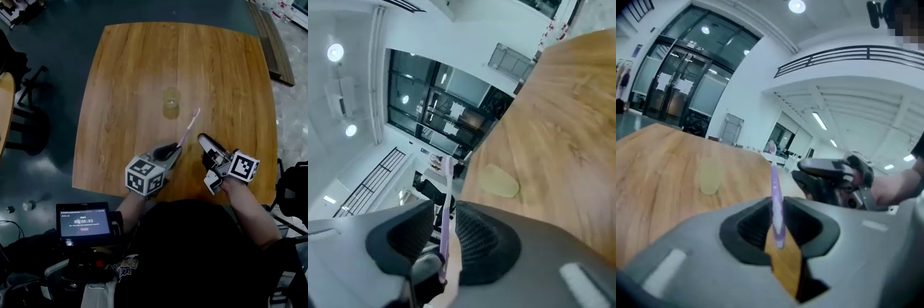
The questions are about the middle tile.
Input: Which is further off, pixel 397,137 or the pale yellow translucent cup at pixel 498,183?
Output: Pixel 397,137.
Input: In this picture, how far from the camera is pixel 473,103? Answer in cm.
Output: 304.0 centimetres.
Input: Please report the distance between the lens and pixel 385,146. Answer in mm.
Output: 4513 millimetres.
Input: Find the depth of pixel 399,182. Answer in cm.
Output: 417.8 centimetres.
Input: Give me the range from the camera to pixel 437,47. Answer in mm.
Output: 1943 millimetres.
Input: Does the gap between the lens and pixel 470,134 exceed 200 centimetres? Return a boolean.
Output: True
